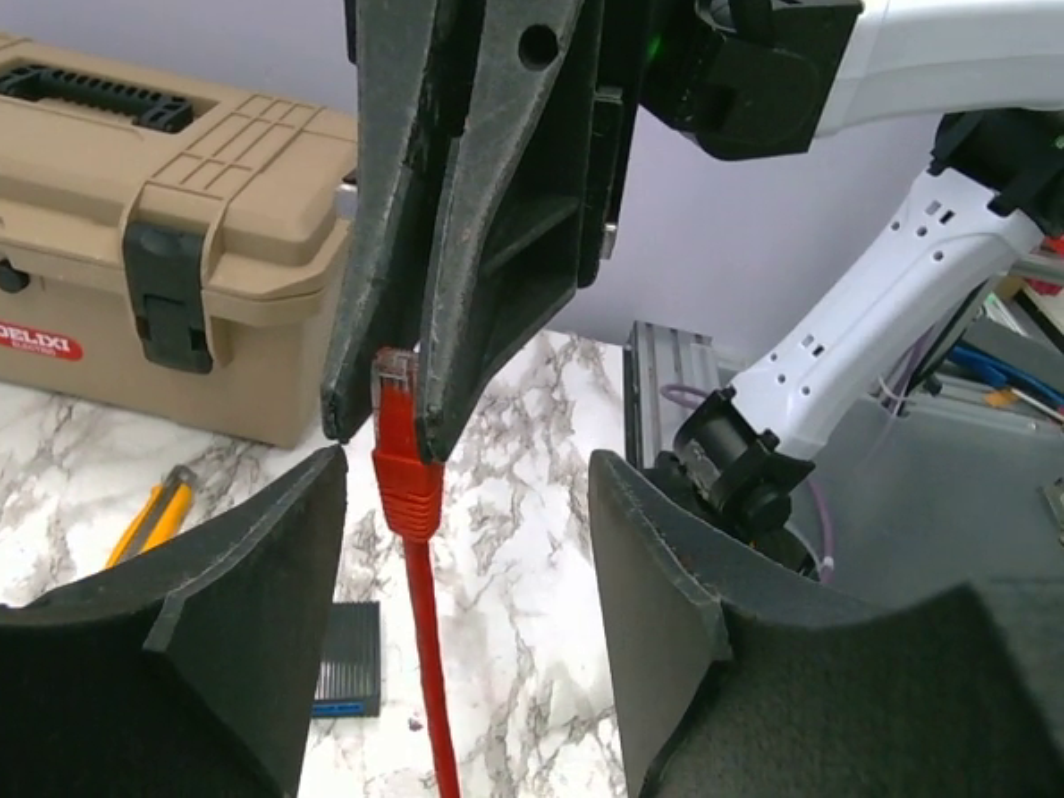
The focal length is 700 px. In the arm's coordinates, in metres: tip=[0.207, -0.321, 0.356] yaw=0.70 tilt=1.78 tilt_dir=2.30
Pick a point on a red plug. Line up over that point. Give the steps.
Red plug: at (397, 385)
Spot straight below the gripper: (465, 466)
Error right in the image ≈ -0.016 m
Error up in the image ≈ -0.001 m
Image right, in the arm's axes = (cos(yaw), sin(yaw)) = (cos(0.70), sin(0.70)) = (0.765, 0.644)
Image up, in the arm's axes = (-sin(yaw), cos(yaw)) = (-0.644, 0.765)
Move = error right * image right + error up * image up = -0.016 * (0.765, 0.644) + (-0.001) * (-0.644, 0.765) = (-0.012, -0.011) m
Goal = tip + move = (0.207, -0.321) + (-0.012, -0.011) = (0.195, -0.332) m
Length of the move = sqrt((-0.012)^2 + (-0.011)^2) = 0.016 m
Lined up already (within 0.02 m)? 0.016 < 0.02, so yes
